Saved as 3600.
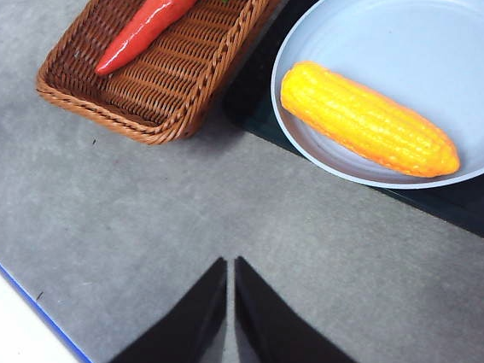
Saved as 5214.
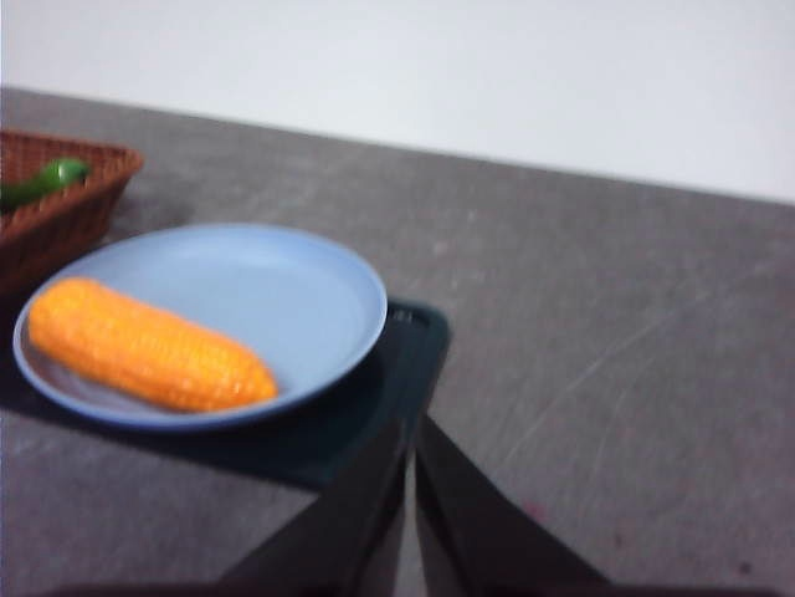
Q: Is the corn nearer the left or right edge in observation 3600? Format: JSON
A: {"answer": "right"}
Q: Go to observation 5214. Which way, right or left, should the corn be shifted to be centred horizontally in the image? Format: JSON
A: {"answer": "right"}
